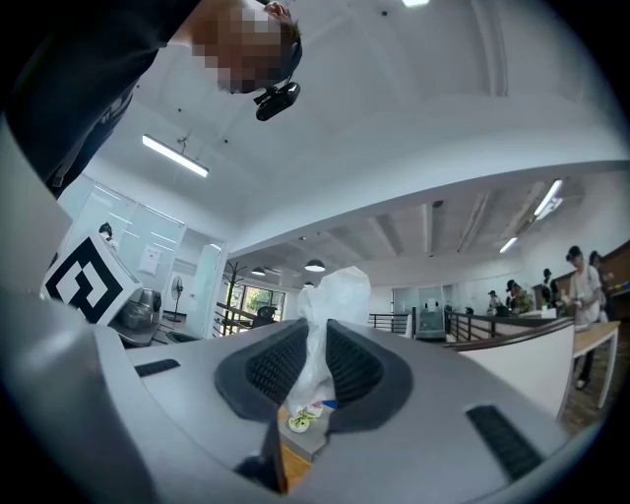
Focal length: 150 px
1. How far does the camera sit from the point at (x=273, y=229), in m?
I'd say 2.267 m.
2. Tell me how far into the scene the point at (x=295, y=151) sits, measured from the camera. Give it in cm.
Its depth is about 248.6 cm.
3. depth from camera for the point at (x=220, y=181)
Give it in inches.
119.5 in.
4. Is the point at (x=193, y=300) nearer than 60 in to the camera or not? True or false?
false
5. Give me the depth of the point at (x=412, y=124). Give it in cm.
127.8 cm or so.
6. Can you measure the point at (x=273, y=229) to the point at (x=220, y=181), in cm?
Estimated: 222.8 cm.
